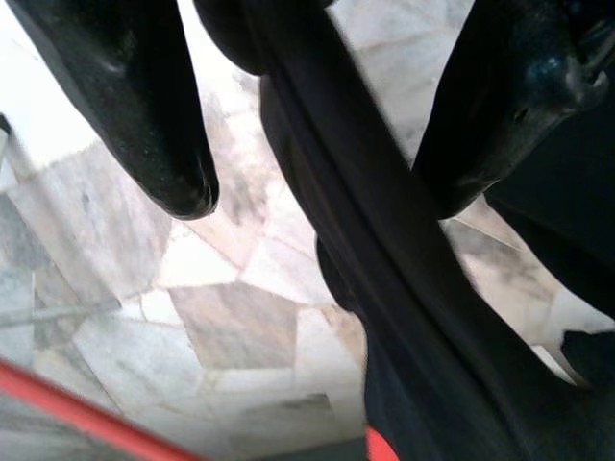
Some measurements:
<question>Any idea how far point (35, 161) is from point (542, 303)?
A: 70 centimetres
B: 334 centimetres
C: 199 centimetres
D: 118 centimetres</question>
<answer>D</answer>
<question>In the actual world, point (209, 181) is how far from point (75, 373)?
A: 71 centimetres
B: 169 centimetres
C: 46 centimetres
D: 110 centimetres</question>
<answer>D</answer>
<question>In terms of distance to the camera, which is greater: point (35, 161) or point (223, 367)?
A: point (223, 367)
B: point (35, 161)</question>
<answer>A</answer>
